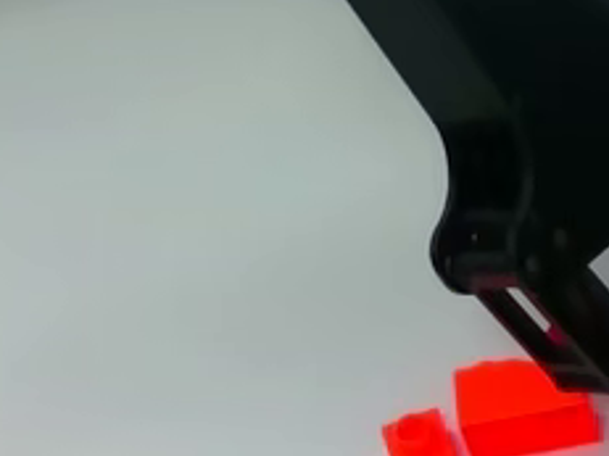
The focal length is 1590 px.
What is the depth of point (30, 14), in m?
0.64
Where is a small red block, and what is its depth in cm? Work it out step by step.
Pixel: (510, 409)
Opposite edges: (458, 418), (585, 395)
Apparent span = √((585 − 458)² + (418 − 395)²) = 129 px
Physical span ≈ 3.1 cm
Depth = focal length × physical span ÷ apparent span = 1590 × 3.1 ÷ 129 = 38.2 cm
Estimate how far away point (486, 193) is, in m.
0.33
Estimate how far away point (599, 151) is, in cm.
32.8
